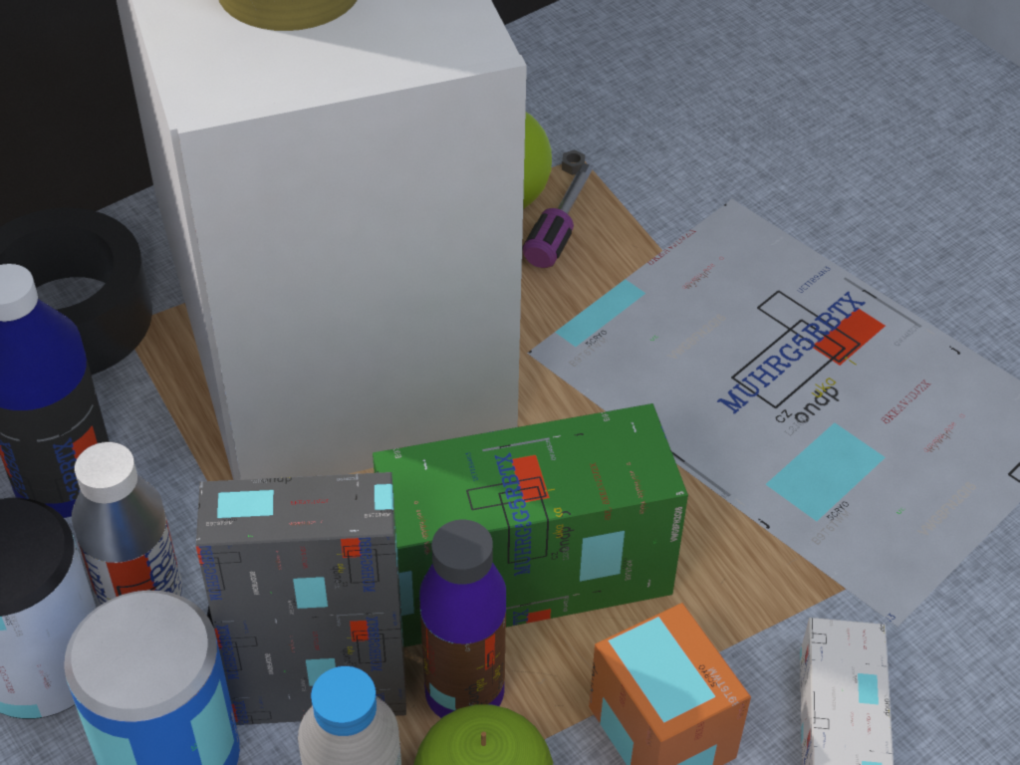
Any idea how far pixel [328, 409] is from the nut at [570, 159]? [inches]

Approx. 13.1 inches.

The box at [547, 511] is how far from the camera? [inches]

Approx. 34.8 inches.

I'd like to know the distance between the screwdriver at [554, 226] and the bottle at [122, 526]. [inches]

Approx. 15.5 inches.

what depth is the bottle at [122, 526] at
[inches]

Approx. 34.2 inches.

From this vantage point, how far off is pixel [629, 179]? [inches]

Approx. 47.3 inches.

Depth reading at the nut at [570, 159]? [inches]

Approx. 47.6 inches.

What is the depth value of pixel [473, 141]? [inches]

Approx. 33.6 inches.

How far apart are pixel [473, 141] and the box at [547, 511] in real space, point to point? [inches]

Approx. 7.8 inches.

